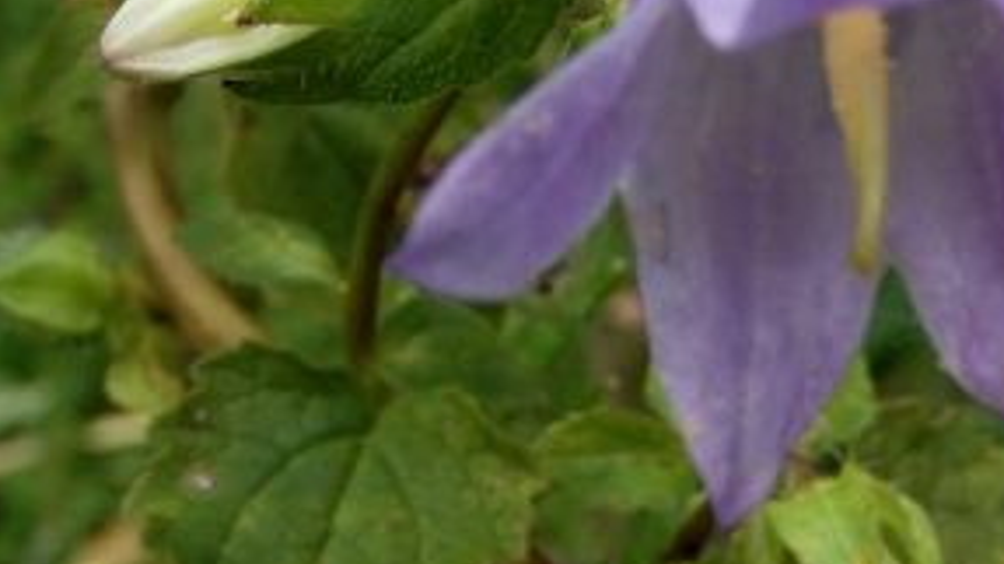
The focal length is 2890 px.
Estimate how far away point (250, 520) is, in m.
0.145
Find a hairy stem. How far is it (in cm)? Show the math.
Position in the image: (383, 229)
Edges: (344, 352), (446, 92)
Size in the image = sqrt((446 - 344)^2 + (352 - 92)^2) = 279 px
Actual size: about 1.4 cm
Distance from the camera = focal length * actual size / size in the image = 2890 * 1.4 / 279 = 14.5 cm
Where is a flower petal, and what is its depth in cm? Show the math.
Position in the image: (743, 253)
Edges: (736, 54), (750, 509)
Size in the image = sqrt((750 - 736)^2 + (509 - 54)^2) = 455 px
Actual size: about 2.2 cm
Distance from the camera = focal length * actual size / size in the image = 2890 * 2.2 / 455 = 14.0 cm
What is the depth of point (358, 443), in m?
0.150
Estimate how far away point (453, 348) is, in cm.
16.0
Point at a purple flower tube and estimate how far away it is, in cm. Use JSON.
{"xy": [834, 145], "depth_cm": 14.5}
